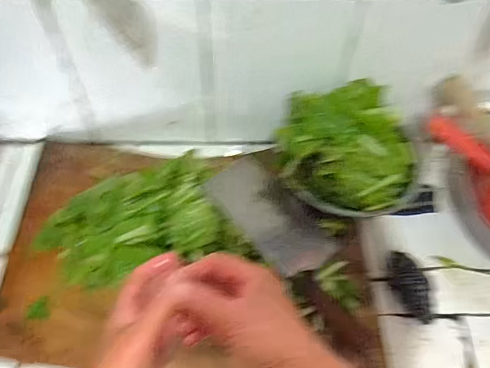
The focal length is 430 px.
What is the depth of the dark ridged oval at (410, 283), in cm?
59.5
